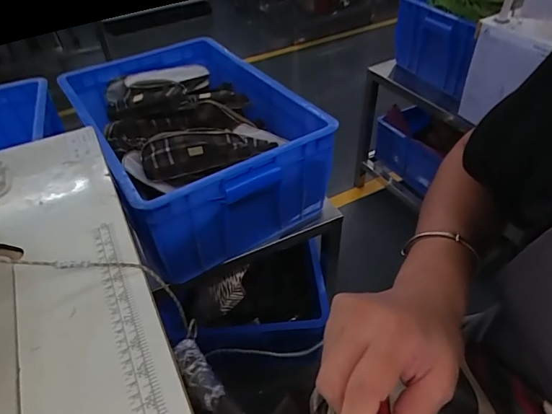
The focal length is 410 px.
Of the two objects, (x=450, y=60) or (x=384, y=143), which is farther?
(x=384, y=143)

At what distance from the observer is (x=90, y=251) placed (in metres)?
0.411

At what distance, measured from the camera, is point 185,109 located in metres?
0.774

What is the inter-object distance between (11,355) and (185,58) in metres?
0.791

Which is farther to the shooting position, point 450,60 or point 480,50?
point 450,60

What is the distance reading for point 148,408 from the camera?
0.966ft

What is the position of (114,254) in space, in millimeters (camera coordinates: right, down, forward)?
(-159, 47, 400)

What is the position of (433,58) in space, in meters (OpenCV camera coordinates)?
(0.410, -0.389, 1.059)

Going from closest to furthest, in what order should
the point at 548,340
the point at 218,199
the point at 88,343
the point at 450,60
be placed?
the point at 548,340
the point at 88,343
the point at 218,199
the point at 450,60

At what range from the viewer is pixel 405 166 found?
143.0cm

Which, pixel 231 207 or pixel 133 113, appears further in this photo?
pixel 133 113

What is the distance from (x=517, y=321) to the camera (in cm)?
26.1

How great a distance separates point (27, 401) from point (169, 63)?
797 mm

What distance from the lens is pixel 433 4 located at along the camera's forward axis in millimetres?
1056

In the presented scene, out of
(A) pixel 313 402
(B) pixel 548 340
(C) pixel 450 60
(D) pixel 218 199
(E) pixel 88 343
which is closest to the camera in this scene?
(B) pixel 548 340

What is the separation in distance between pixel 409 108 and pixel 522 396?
4.082 feet

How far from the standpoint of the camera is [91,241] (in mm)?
416

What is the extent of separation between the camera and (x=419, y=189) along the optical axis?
4.780 feet

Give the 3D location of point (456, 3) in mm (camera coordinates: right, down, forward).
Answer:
(446, -502, 1004)

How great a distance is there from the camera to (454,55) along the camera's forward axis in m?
0.998

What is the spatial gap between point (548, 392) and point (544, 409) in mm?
14

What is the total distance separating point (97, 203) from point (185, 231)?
0.188 meters

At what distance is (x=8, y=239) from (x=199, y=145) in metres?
0.319
